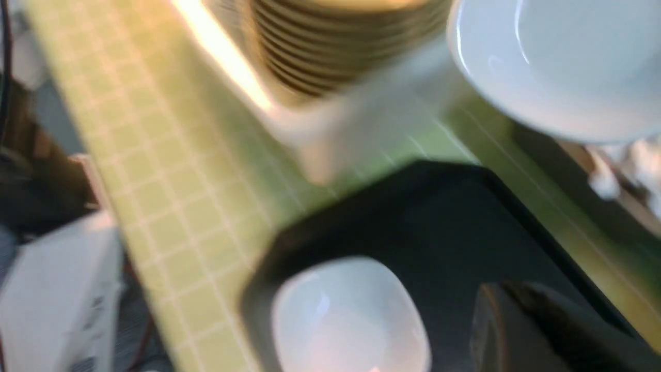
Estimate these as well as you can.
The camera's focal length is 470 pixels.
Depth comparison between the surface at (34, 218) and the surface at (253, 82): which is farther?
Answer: surface at (34, 218)
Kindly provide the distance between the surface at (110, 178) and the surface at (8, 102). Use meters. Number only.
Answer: 0.15
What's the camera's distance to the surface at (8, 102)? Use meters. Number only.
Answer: 0.41
